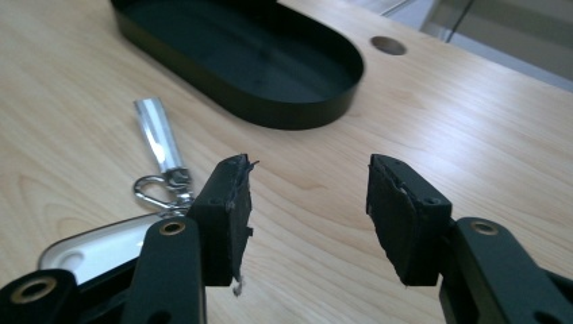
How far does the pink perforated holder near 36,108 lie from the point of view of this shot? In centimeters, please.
I don't see the pink perforated holder anywhere in the frame.
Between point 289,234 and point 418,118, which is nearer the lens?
point 289,234
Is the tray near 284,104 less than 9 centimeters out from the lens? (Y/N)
N
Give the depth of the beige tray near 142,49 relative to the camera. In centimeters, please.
I can't tell, because I don't see any beige tray.
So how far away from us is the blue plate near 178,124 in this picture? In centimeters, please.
I can't answer that: there isn't a blue plate in the photo.
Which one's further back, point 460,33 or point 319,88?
point 460,33
